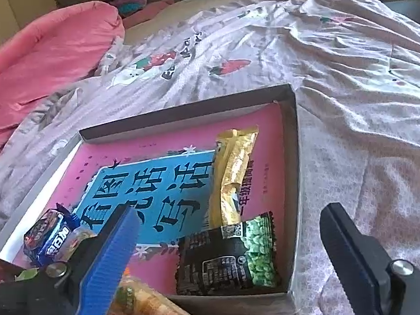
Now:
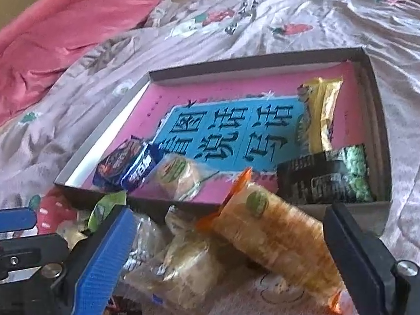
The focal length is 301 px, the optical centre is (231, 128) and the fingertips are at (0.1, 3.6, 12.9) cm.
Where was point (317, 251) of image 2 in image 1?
out of view
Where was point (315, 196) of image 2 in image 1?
[206, 282]
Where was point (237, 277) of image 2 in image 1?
out of view
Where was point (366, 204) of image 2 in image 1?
[257, 296]
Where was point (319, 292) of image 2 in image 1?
out of view
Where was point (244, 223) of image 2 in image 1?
out of view
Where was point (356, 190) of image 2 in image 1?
[254, 274]
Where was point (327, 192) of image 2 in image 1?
[218, 278]
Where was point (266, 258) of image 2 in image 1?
out of view
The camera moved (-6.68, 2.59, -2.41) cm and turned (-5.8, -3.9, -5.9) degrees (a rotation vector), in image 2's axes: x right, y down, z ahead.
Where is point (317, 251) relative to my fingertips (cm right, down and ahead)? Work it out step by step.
Match in image 1: out of view, so can't triangulate
Depth by eye ≈ 14.7 cm
Right of the camera ≈ 4.6 cm
Down from the camera ≈ 6.6 cm
Offset = (right, down, depth) - fingertips = (4.6, 6.6, 14.7) - (0.1, 3.6, 12.9) = (4.5, 3.0, 1.8) cm
Is that point where the fingertips would close? no
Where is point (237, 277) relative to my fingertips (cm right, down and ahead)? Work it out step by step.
Match in image 1: out of view, so can't triangulate
Depth by eye ≈ 18.6 cm
Right of the camera ≈ 0.4 cm
Down from the camera ≈ 10.1 cm
Offset = (right, down, depth) - fingertips = (0.4, 10.1, 18.6) - (0.1, 3.6, 12.9) = (0.3, 6.5, 5.7) cm
Is that point where the fingertips would close? no
